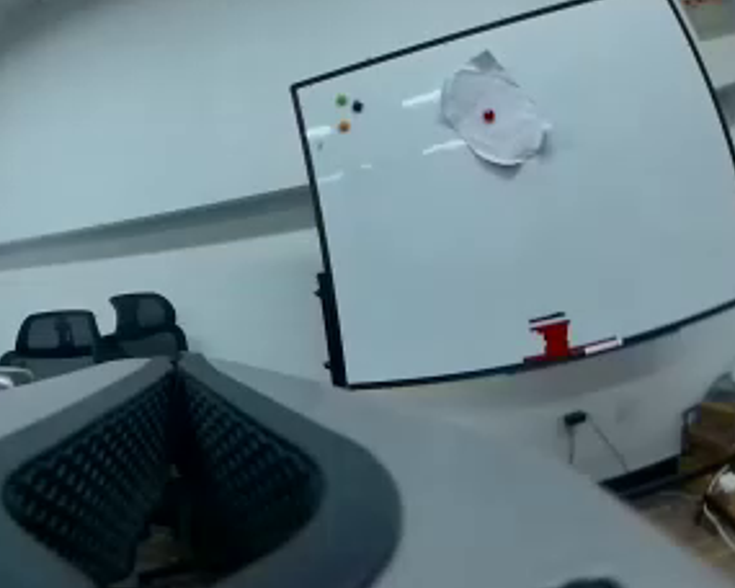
For this image, determine the depth of the whiteboard at <537, 210>. [centimeters] No need to be exact. Tell me briefly.
Answer:
Depth: 107 centimetres.
Estimate the camera's range to the point at <517, 336>. [centimeters] No need to be exact. Tell me briefly.
Answer:
111 centimetres from the camera.
Is the point at <382, 220> less than 61 centimetres from the camera? (yes/no)
Answer:
No
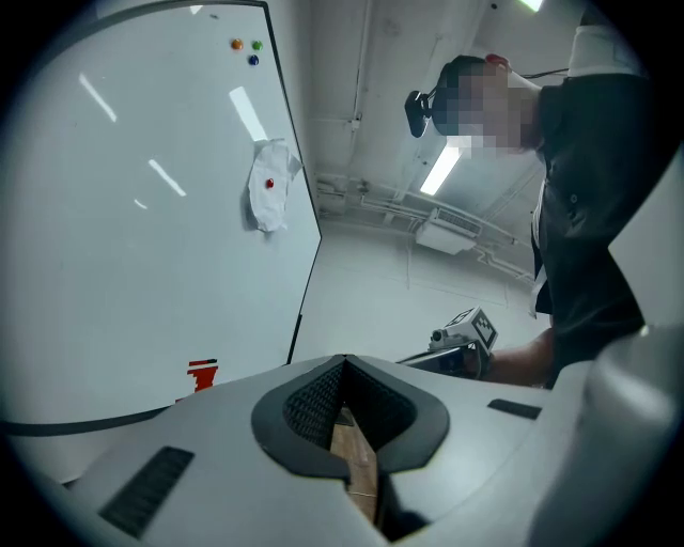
For this image, determine the depth of the paper at <269, 188>. [centimeters] No need to be exact. Tell me briefly.
Answer:
Depth: 45 centimetres.
Estimate the camera's range to the point at <348, 315>. [centimeters] No need to be exact. Tell me briefly.
Answer:
243 centimetres from the camera.
Is the point at <212, 247> less than 46 centimetres from the camera? (yes/no)
Answer:
Yes
